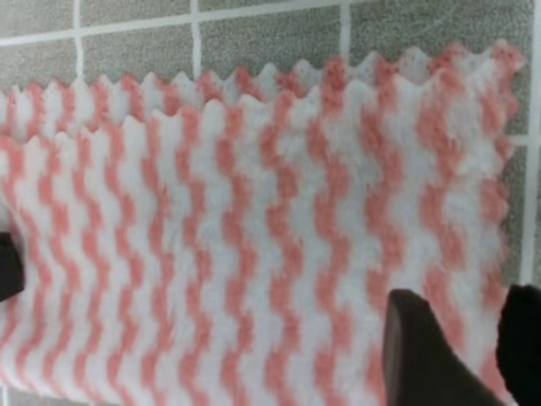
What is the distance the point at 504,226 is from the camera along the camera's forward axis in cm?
13.1

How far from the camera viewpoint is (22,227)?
0.202m

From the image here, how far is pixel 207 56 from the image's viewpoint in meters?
0.163

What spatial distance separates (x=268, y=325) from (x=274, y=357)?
10mm

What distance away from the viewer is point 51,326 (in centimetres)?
19.8

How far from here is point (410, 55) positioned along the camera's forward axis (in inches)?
5.40

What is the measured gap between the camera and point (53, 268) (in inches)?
7.75

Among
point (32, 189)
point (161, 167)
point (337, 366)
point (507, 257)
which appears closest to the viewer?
point (507, 257)

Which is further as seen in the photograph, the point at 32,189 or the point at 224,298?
the point at 32,189

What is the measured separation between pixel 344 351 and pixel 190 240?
0.060 metres

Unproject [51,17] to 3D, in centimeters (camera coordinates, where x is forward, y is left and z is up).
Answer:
(18.7, 7.6, 7.2)

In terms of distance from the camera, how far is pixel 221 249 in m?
0.164

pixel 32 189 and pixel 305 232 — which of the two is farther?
pixel 32 189

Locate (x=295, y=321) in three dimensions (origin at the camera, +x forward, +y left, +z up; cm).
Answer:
(15.6, -1.0, -3.2)

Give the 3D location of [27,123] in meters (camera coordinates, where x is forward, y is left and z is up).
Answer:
(0.196, 0.088, 0.035)

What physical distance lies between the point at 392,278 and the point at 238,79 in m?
0.075

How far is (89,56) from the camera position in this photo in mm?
183

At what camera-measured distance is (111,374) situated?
177 mm

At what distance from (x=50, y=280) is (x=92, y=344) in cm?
3.3

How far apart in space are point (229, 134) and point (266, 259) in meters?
0.040

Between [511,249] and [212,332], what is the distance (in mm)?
92

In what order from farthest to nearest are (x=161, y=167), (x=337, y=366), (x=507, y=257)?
(x=161, y=167) > (x=337, y=366) > (x=507, y=257)

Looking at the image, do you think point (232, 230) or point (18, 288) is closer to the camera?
point (232, 230)
